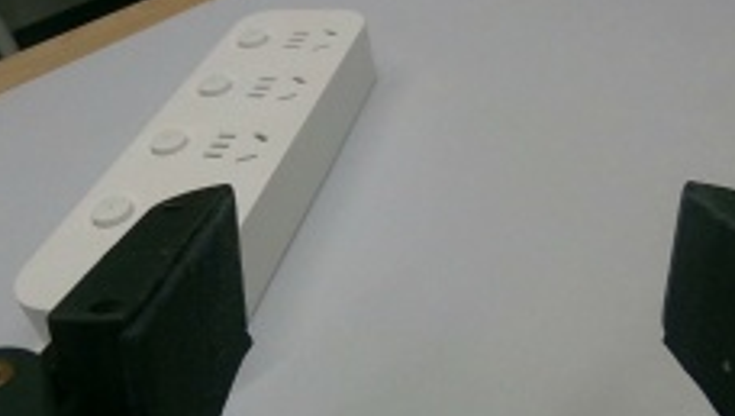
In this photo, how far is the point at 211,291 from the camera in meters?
0.096

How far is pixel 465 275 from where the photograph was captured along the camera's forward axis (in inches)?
9.58

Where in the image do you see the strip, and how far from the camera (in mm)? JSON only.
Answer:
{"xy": [211, 146], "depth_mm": 279}

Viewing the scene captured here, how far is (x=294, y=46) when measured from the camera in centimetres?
33.3

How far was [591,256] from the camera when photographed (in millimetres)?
240

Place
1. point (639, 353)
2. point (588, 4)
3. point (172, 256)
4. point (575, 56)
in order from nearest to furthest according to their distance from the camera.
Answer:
point (172, 256) < point (639, 353) < point (575, 56) < point (588, 4)

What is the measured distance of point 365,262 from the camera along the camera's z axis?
25.7 cm

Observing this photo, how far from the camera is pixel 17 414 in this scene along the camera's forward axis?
67 millimetres

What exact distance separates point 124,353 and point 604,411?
0.514ft

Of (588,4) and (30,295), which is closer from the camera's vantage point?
(30,295)

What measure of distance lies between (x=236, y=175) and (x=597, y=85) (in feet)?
0.570

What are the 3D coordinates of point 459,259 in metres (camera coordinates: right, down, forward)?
(0.033, 0.019, 0.251)

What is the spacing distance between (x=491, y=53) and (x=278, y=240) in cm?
16.8

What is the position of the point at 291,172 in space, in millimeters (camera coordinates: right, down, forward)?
(-28, -13, 271)

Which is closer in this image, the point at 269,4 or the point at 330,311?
the point at 330,311

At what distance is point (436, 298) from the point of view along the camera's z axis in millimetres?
238

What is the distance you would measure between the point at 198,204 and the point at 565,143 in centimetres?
22.0

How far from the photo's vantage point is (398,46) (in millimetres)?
386
